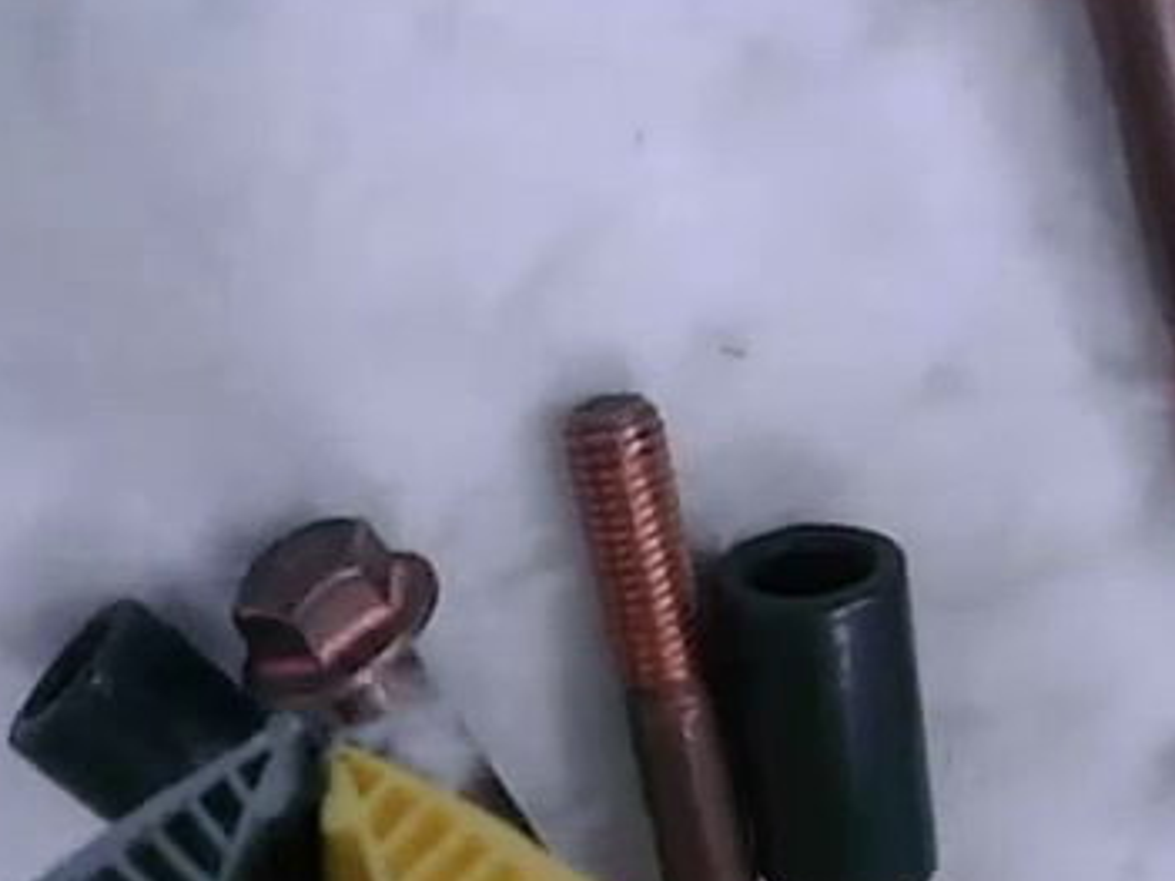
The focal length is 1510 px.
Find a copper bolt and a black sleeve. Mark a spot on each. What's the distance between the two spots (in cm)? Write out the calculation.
Copper bolt: at (336, 604), depth ≈ 13.4 cm
Black sleeve: at (118, 705), depth ≈ 13.5 cm
Difference across the image ≈ 2.2 cm
Depth difference = 13.5 - 13.4 = 0.1 cm
Total distance = √(difference across the image² + depth difference²) = √(2.2² + 0.1²) = 2.2 cm
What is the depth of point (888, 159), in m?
0.137
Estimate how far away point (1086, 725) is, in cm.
15.7
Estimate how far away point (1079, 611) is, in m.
0.153
